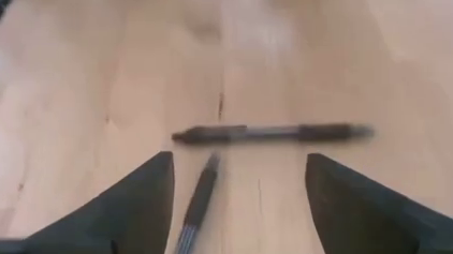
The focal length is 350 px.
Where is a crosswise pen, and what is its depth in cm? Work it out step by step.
Location: (272, 134)
Edge pixels: (172, 136), (374, 132)
Size in pixels = sqrt((374 - 172)**2 + (136 - 132)**2) = 202 px
Real size ~ 14.4 cm
Depth = focal length * real size / size in pixels = 350 * 14.4 / 202 = 25.0 cm
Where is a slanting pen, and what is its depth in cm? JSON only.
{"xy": [191, 219], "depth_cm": 21.1}
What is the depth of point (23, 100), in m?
0.29
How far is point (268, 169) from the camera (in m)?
0.23
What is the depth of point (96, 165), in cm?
24.5
